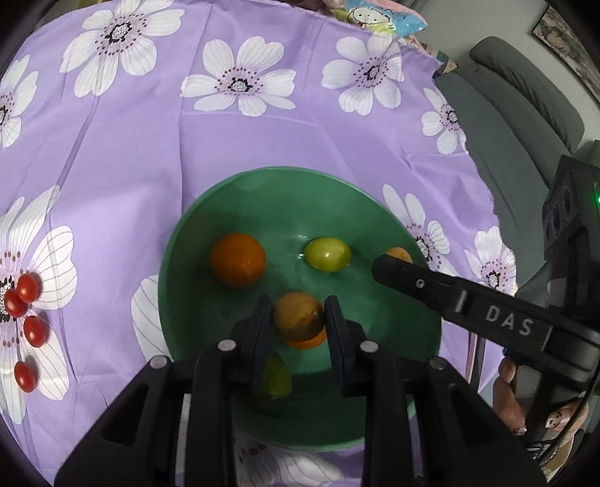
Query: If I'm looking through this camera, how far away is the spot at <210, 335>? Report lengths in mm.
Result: 150
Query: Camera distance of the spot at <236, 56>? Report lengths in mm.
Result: 337
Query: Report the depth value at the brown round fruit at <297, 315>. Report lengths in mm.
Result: 106
